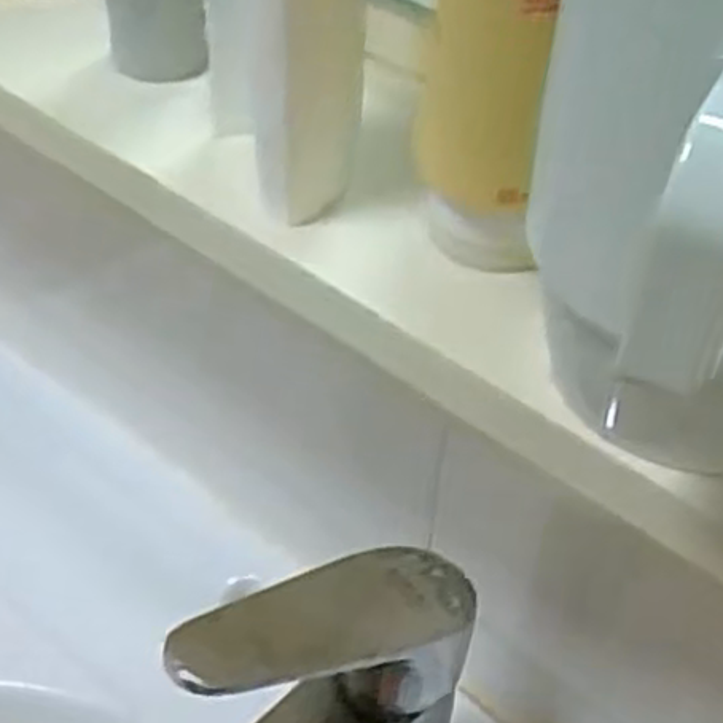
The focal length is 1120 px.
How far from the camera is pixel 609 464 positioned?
22.9cm

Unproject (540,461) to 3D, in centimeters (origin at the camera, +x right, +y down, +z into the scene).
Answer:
(3.9, 2.2, 24.0)

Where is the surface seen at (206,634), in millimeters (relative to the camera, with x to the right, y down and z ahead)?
(-46, 81, 325)

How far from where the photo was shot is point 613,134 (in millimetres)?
189

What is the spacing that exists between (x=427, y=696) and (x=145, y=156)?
0.19 m

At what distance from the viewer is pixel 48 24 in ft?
1.19

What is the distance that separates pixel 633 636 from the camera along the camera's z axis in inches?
16.20

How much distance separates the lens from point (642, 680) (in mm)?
419

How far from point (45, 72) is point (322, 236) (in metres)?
0.11

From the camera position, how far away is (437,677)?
360mm

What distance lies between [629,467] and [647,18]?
9.0cm

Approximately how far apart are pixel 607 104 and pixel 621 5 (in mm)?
16

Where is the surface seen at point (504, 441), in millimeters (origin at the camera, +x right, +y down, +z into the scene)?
(31, 18, 245)

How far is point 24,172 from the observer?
0.68 metres

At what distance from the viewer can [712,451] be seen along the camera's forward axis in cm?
22.3

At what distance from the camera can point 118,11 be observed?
356 millimetres
